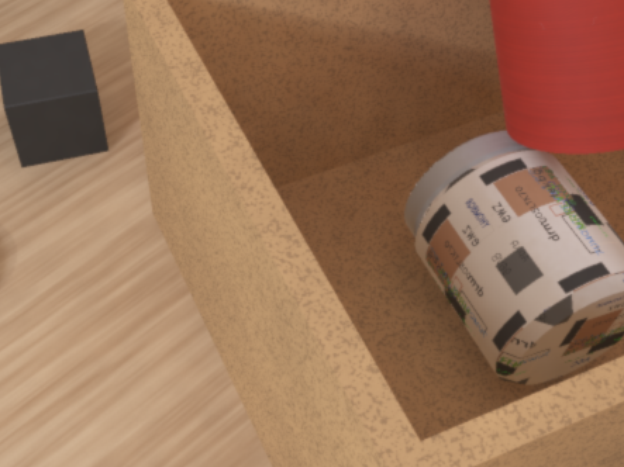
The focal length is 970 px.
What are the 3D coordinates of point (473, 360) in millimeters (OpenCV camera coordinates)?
(84, 66, 512)

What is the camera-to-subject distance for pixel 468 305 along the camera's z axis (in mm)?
474

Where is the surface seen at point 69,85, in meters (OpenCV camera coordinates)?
(-0.138, -0.085, 0.548)

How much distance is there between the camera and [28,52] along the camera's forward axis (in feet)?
1.844

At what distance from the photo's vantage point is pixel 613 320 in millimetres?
471

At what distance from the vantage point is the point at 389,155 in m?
0.594

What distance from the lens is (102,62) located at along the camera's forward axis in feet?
2.083

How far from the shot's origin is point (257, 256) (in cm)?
36.2

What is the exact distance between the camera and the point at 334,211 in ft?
1.858

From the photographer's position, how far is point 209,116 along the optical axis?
0.380 m
